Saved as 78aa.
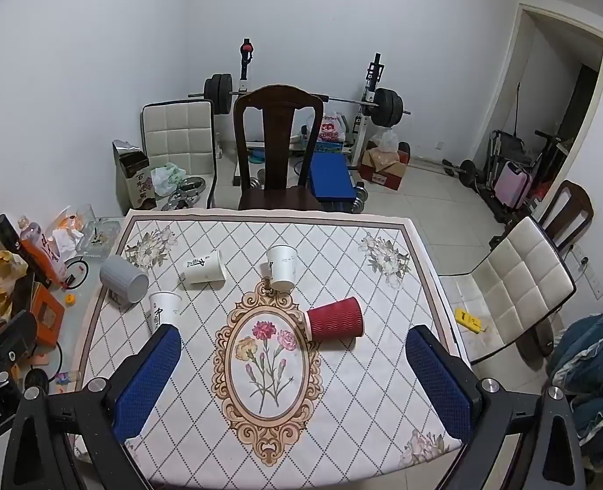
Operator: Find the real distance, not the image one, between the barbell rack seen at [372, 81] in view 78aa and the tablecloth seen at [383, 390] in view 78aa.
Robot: 207.9cm
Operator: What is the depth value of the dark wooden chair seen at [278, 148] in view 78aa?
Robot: 125.2cm
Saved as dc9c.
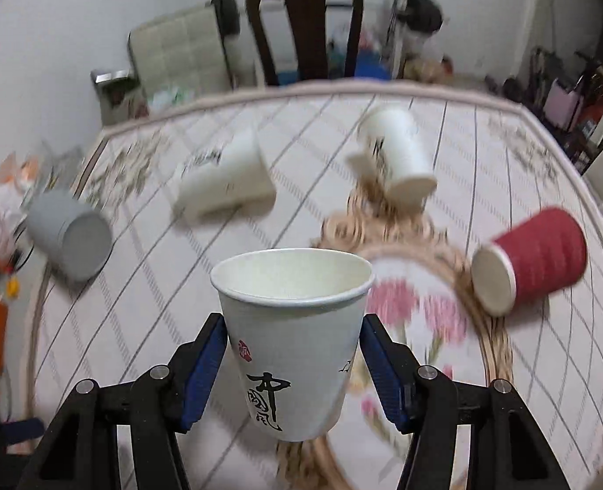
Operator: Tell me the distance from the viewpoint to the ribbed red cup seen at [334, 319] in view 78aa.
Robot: 50.3cm
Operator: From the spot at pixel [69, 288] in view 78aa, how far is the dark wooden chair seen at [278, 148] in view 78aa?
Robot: 106.2cm
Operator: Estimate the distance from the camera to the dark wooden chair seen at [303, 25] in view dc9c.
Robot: 72.0cm
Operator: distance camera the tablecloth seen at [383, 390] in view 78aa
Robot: 47.6cm
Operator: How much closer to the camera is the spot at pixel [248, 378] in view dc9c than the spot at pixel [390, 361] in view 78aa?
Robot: 42.3cm
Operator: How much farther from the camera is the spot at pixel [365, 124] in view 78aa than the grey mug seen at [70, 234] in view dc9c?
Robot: 189.1cm
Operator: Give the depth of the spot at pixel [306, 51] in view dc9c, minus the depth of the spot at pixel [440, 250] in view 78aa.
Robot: -101.7cm
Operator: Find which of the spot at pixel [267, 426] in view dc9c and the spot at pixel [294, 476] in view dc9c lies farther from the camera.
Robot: The spot at pixel [294, 476] in view dc9c
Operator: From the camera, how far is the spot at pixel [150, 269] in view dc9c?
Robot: 23.3cm
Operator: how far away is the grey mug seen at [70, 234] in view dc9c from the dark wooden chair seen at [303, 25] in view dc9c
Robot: 95.5cm
